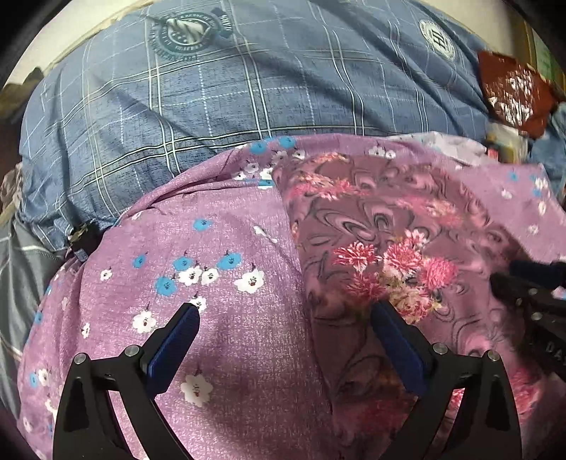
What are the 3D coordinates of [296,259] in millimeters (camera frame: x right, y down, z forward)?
(9, 15, 184)

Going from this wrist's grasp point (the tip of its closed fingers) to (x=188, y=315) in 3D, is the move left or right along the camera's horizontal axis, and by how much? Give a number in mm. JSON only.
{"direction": "left", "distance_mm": 47}

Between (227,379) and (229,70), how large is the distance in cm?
37.5

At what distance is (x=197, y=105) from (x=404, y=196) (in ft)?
0.98

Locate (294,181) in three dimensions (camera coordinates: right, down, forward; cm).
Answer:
(0.9, -5.6, 19.9)

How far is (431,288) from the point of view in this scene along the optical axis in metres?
0.11

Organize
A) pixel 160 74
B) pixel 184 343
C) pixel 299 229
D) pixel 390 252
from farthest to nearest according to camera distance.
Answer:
pixel 160 74 > pixel 299 229 > pixel 390 252 > pixel 184 343

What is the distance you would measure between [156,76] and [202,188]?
216mm

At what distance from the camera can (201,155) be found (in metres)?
0.28

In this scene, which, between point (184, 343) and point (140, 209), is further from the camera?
point (140, 209)

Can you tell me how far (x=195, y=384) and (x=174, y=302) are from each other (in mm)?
75

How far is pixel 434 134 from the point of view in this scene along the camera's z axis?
0.31 meters

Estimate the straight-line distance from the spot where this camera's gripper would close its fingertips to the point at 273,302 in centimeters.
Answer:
2.8

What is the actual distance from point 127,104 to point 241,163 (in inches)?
9.07

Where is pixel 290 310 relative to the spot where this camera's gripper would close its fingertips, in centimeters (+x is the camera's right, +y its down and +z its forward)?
(0.3, 1.4, 1.8)

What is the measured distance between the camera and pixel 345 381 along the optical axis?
0.280 feet

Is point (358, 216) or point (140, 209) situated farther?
point (140, 209)

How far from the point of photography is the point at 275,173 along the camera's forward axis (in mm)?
260

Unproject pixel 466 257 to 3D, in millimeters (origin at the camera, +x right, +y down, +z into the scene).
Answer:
(124, 11, 111)

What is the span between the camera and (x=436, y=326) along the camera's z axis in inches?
3.72

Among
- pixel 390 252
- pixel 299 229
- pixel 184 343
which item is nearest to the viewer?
pixel 184 343

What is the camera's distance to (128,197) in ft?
0.93

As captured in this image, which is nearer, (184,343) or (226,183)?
(184,343)

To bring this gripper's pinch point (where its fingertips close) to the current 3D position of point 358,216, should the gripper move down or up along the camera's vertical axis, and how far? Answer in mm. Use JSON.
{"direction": "up", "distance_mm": 52}

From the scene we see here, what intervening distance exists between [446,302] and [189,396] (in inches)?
6.65

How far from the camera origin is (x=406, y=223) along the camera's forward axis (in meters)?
0.14

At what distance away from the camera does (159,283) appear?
17.7 cm
